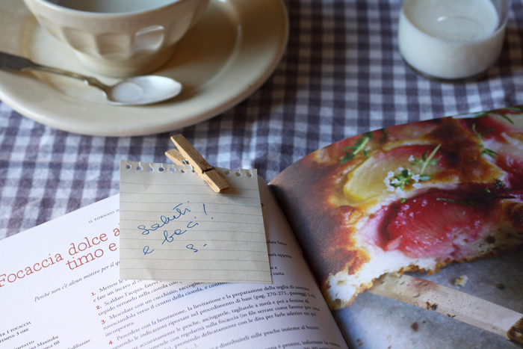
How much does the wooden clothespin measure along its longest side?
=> around 4.4 cm
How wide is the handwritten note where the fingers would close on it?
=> around 8.2 cm
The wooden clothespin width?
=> around 0.9 cm
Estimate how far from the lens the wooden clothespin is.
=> around 36.3 cm
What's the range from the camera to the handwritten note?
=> around 34.5 cm
